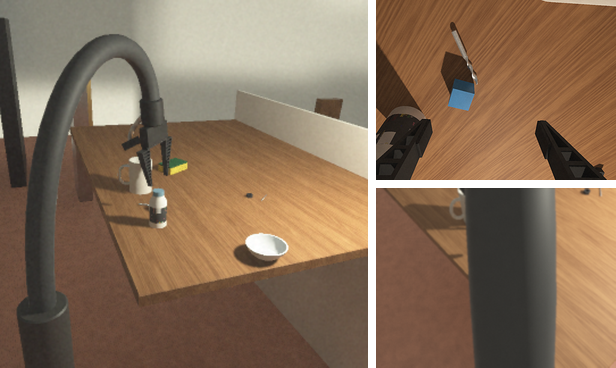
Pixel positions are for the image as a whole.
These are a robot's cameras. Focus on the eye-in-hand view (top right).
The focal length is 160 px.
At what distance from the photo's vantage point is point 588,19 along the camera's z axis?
17.5 centimetres

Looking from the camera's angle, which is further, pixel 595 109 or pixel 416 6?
pixel 595 109

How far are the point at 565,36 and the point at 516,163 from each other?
220 mm

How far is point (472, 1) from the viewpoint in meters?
0.149

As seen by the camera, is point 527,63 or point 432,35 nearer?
point 432,35

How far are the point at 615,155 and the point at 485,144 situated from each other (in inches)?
9.77

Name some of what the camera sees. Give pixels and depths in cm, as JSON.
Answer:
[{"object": "block", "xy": [461, 95], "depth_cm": 17.1}, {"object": "bottle", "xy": [388, 135], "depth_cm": 15.3}]

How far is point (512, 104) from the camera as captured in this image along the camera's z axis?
0.218 meters

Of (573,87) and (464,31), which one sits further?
(573,87)

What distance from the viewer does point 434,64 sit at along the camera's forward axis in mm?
174

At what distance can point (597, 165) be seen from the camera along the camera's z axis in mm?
323

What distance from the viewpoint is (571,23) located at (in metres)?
0.174

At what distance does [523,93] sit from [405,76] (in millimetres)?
146

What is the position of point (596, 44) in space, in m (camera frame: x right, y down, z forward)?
(0.114, -0.052, 0.191)

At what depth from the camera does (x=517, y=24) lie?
0.166 meters

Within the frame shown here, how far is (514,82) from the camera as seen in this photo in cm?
20.1

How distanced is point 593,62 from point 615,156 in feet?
0.721

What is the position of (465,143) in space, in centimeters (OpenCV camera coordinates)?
(-4.8, 8.3, 24.3)
